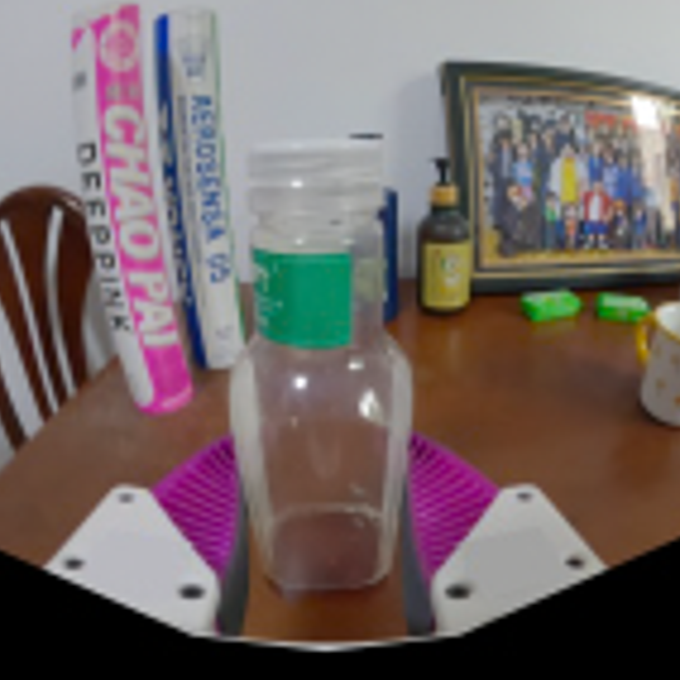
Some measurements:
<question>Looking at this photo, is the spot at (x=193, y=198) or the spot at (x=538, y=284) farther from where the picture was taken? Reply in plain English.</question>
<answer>The more distant is the spot at (x=538, y=284).</answer>
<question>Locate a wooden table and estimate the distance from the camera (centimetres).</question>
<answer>(x=581, y=409), 34 centimetres</answer>
